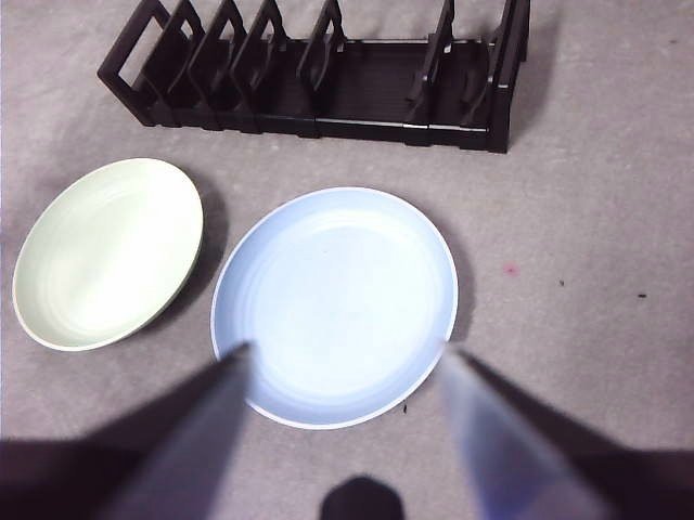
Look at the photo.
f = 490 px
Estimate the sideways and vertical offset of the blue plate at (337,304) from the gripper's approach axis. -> Left: 0.014 m / down: 0.110 m
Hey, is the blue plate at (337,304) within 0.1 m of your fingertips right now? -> No
